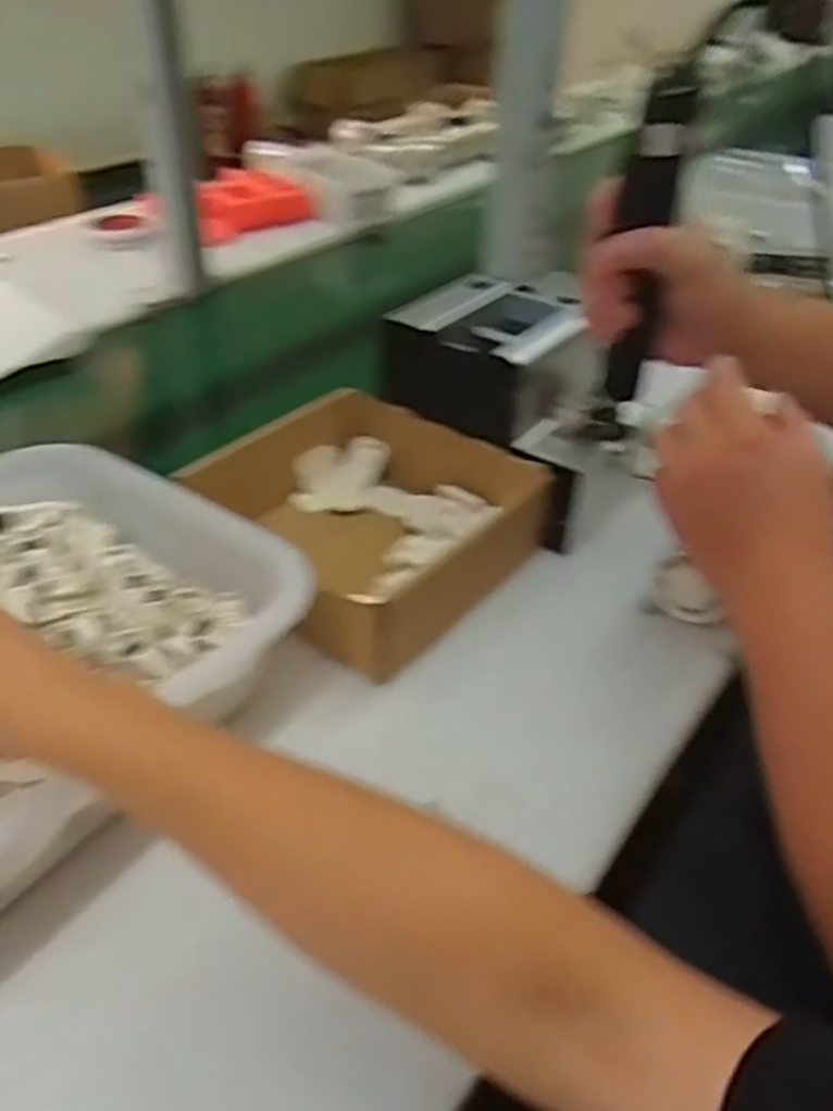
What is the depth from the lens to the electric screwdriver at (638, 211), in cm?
53.3
